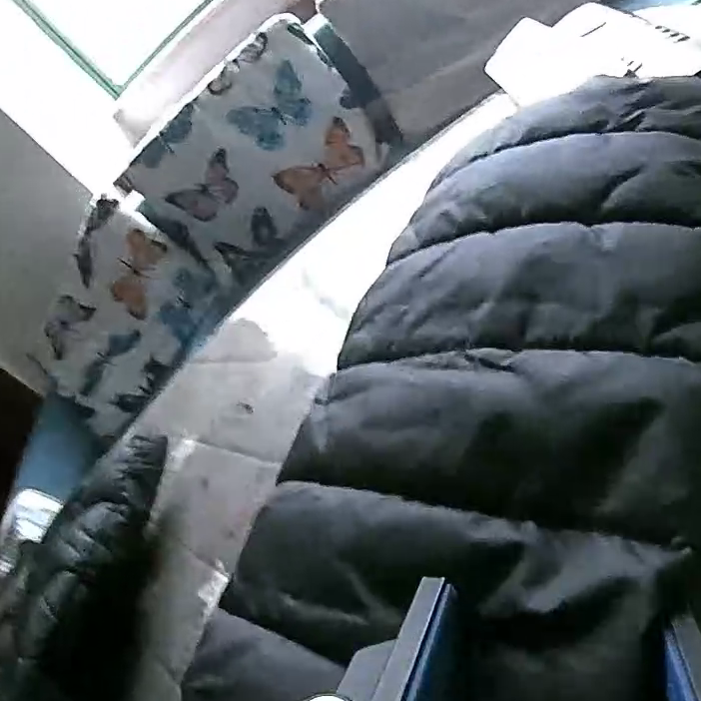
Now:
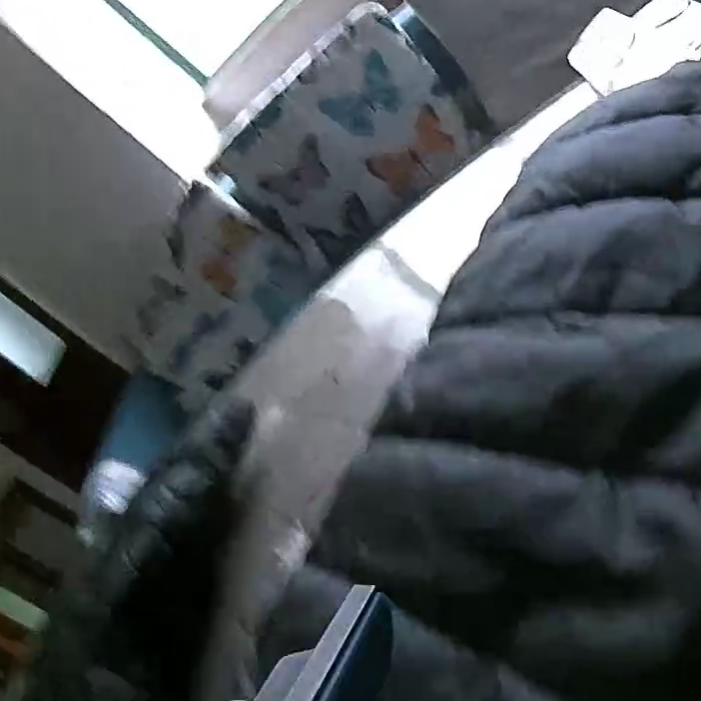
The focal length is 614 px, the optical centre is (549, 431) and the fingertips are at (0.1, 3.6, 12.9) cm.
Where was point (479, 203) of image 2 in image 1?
[389, 222]
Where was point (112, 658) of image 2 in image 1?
out of view
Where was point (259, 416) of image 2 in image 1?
[172, 449]
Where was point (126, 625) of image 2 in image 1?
[47, 675]
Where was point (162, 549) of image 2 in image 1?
[79, 592]
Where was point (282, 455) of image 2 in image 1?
[197, 490]
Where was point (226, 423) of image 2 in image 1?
[139, 456]
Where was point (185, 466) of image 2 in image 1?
[98, 506]
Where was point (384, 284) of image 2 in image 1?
[295, 303]
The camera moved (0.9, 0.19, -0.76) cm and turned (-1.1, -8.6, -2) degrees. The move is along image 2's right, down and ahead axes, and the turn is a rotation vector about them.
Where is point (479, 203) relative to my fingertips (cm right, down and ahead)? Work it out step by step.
Match in image 1: (389, 222)
Lens distortion: too large to triangulate
Estimated depth ~ 28.9 cm
Right of the camera ~ -3.5 cm
Down from the camera ~ -11.4 cm
Offset = (right, down, depth) - fingertips = (-3.5, -11.4, 28.9) - (0.1, 3.6, 12.9) = (-3.6, -15.0, 16.0) cm
Between the fingers? no
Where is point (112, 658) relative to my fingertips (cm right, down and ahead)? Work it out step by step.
Match in image 1: out of view, so can't triangulate
Estimated depth ~ 20.2 cm
Right of the camera ~ -18.9 cm
Down from the camera ~ 9.8 cm
Offset = (right, down, depth) - fingertips = (-18.9, 9.8, 20.2) - (0.1, 3.6, 12.9) = (-19.0, 6.2, 7.3) cm
Between the fingers? no
